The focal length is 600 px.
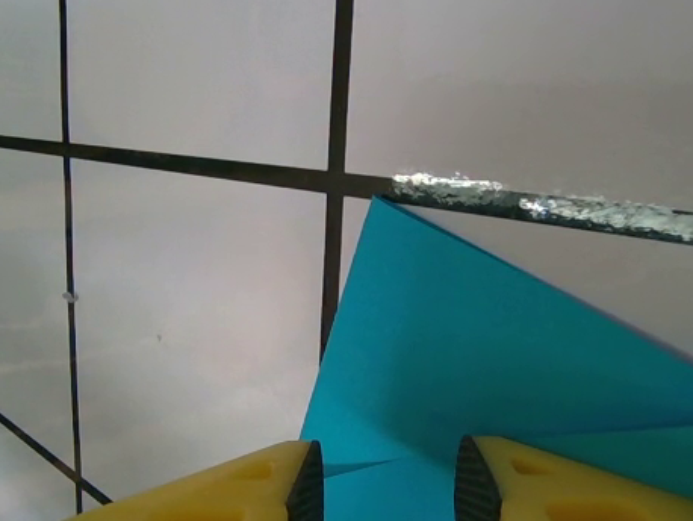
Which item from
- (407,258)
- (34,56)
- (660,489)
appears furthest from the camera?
(34,56)

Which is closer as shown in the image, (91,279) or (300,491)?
(300,491)

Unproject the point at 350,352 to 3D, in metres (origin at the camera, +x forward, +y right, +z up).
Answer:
(0.105, 0.001, -0.016)

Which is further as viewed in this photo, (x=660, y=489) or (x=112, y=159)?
(x=112, y=159)

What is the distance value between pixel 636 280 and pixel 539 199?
0.017 m

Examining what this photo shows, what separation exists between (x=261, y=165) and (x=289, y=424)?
0.170 ft

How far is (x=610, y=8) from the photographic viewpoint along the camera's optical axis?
7.2 cm

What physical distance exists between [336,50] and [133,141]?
6.6 centimetres

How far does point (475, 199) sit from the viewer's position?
0.287 feet

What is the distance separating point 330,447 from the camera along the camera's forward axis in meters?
0.111

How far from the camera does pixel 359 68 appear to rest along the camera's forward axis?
99 millimetres

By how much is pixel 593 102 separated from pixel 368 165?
0.125ft

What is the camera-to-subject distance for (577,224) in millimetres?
78

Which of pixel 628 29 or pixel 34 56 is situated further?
pixel 34 56

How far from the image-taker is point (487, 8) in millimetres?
83

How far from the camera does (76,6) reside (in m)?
0.155

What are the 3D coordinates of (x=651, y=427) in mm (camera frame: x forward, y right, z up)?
(73, 38, -21)

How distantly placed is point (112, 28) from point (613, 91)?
0.396 ft

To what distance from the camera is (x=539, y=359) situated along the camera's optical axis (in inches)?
3.22

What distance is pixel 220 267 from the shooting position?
0.129 meters

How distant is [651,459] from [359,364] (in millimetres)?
48

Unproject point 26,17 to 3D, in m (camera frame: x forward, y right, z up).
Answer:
(0.174, -0.092, 0.070)

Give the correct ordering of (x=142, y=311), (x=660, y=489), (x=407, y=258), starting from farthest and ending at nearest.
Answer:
(x=142, y=311) > (x=407, y=258) > (x=660, y=489)
